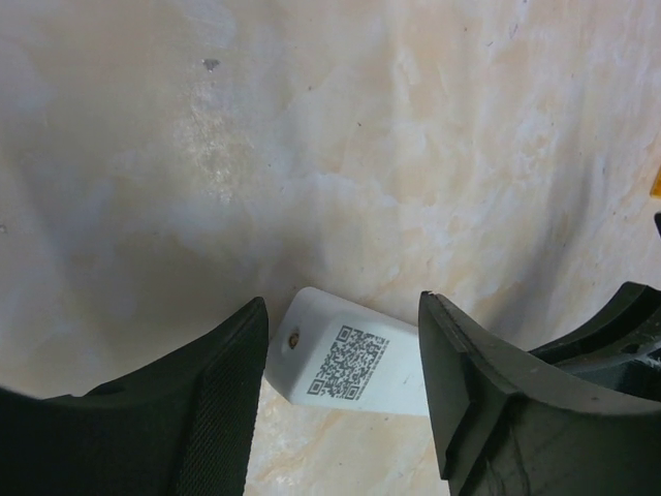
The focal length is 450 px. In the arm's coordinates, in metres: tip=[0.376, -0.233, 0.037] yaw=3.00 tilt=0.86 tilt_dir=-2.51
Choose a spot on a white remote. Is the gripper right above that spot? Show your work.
White remote: at (345, 364)
Where the gripper would land: (341, 302)
Error right in the picture ≈ 0.000 m
Error up in the picture ≈ -0.023 m
Picture right, in the arm's axes = (cos(yaw), sin(yaw)) = (cos(3.00), sin(3.00)) = (-0.990, 0.141)
Picture up, in the arm's axes = (-sin(yaw), cos(yaw)) = (-0.141, -0.990)
Move = error right * picture right + error up * picture up = 0.000 * (-0.990, 0.141) + (-0.023) * (-0.141, -0.990) = (0.003, 0.023) m
Goal = tip + move = (0.376, -0.233) + (0.003, 0.023) = (0.379, -0.210) m
Distance to move = sqrt(0.003^2 + 0.023^2) = 0.023 m
Lined up (within 0.02 m)? 0.023 >= 0.02, so no
